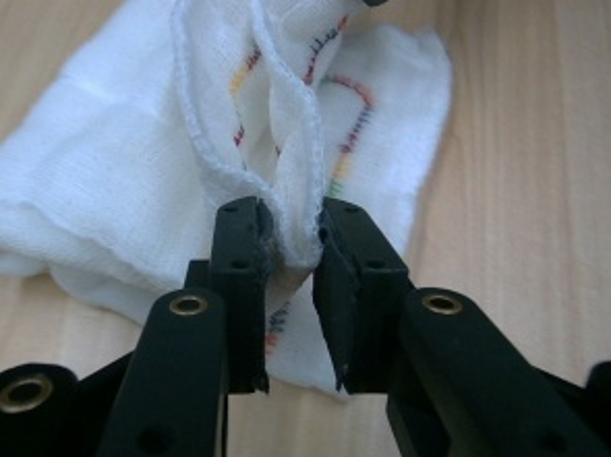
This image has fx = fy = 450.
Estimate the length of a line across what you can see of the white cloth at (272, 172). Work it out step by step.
Actual size ≈ 12.6 cm
Opposite edges: (49, 90), (408, 223)
Apparent size = sqrt((408 - 49)^2 + (223 - 90)^2) = 383 px
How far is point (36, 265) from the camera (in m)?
0.145
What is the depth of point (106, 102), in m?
0.143
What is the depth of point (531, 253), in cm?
14.4
